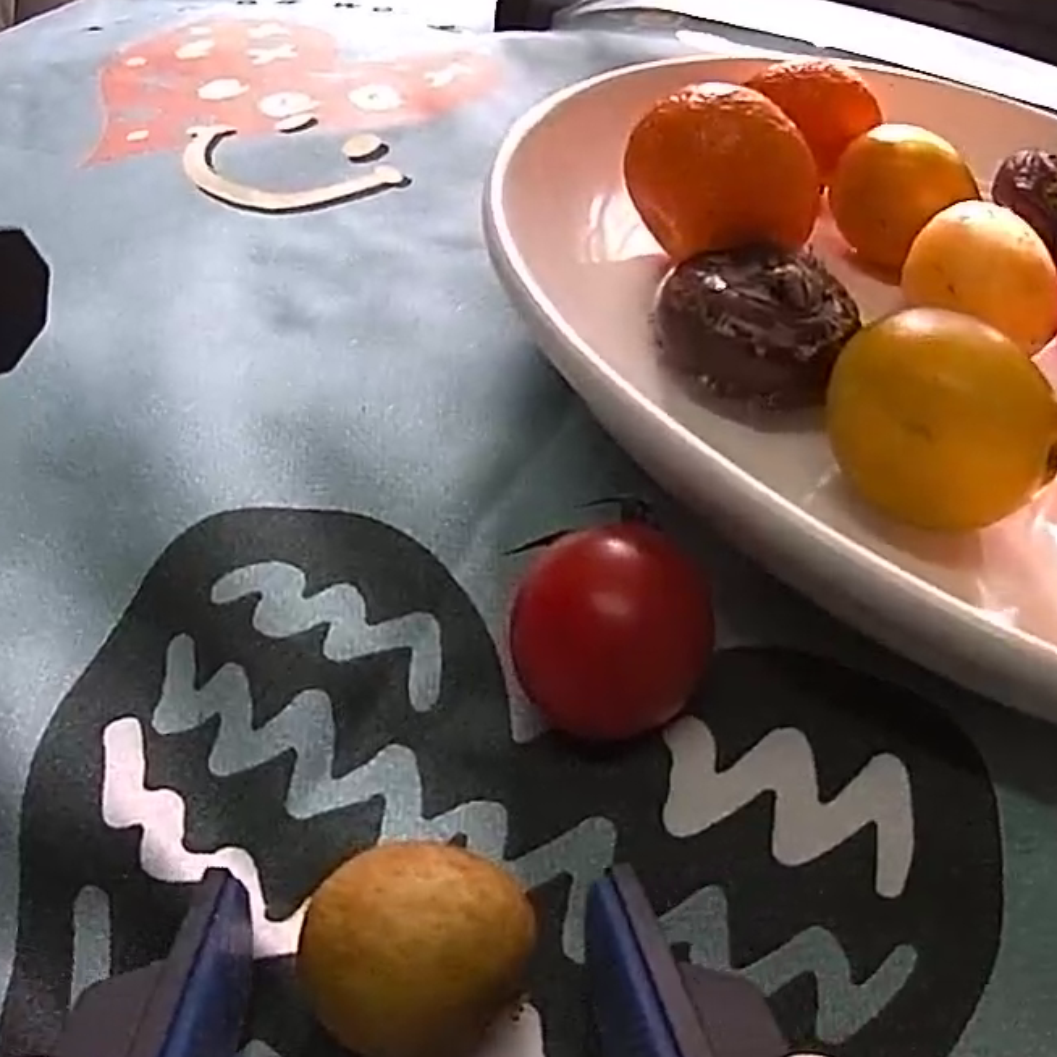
width across the red tomato at (610, 627): 2.8 centimetres
farther of the small yellow fruit at (978, 262) and the red tomato at (610, 627): the small yellow fruit
camera-to-white plate at (978, 627) distance: 10.9 centimetres
the yellow-green fruit at (421, 933) range from camera: 10.7 centimetres
